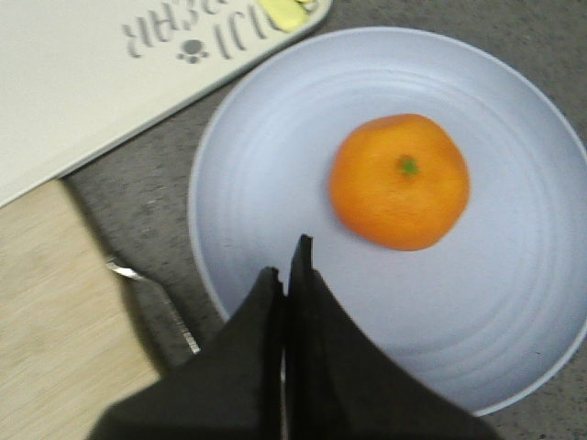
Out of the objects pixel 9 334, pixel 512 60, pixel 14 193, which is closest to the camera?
pixel 9 334

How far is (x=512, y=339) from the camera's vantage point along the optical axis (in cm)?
23.7

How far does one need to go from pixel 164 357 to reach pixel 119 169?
12.1cm

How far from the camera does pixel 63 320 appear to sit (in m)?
0.247

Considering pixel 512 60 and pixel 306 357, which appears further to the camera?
pixel 512 60

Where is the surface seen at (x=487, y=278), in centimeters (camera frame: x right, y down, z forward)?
(11.0, 4.5, 25.8)

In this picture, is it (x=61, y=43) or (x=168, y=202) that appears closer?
(x=168, y=202)

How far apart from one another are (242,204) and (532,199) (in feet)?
0.558

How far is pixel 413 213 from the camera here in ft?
0.706

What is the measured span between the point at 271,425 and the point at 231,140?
0.219 metres

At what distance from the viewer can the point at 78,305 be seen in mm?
249

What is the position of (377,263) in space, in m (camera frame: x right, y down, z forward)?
(0.049, 0.038, 0.264)

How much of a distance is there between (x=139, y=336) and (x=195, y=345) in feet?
0.099

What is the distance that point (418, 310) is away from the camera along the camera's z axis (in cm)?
25.5

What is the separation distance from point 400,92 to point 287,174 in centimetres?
9.1

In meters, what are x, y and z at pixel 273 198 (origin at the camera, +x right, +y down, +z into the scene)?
(-0.013, -0.001, 0.275)

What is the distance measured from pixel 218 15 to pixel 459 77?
0.171 m

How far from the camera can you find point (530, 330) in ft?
0.775

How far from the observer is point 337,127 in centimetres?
28.8

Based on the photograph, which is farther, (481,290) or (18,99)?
(18,99)

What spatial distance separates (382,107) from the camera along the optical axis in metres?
0.291

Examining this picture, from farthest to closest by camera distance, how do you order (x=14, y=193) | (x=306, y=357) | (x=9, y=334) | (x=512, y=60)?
(x=512, y=60) → (x=14, y=193) → (x=9, y=334) → (x=306, y=357)

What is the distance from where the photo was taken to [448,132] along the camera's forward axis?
0.286 meters
